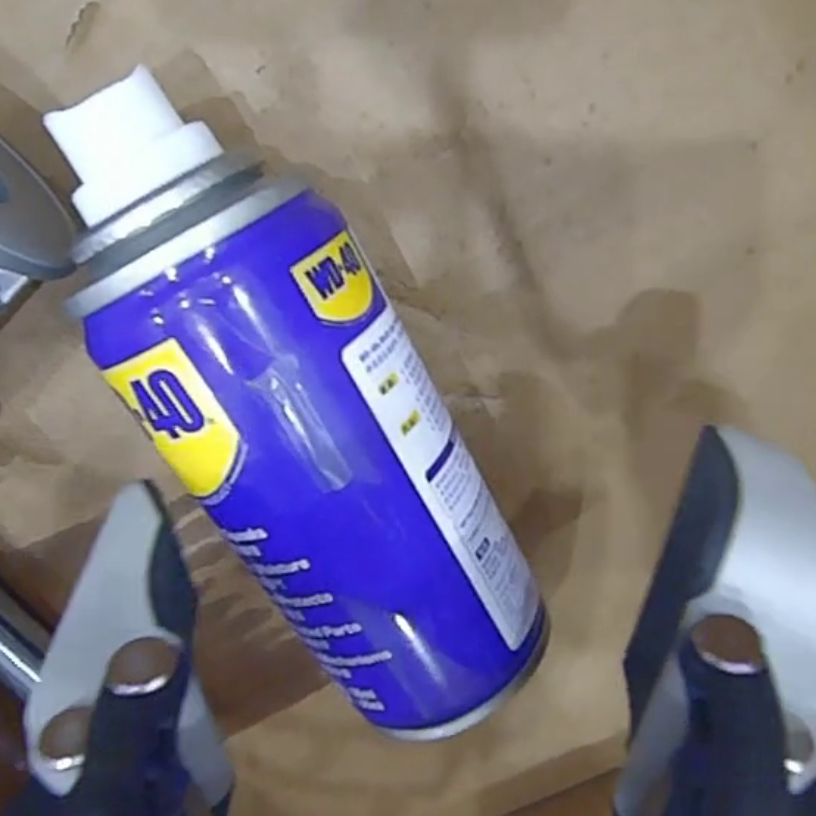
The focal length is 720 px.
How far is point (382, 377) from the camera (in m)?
0.110
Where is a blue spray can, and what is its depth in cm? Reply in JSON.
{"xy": [234, 312], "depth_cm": 9.9}
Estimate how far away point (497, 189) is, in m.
0.130
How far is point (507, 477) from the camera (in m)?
0.158
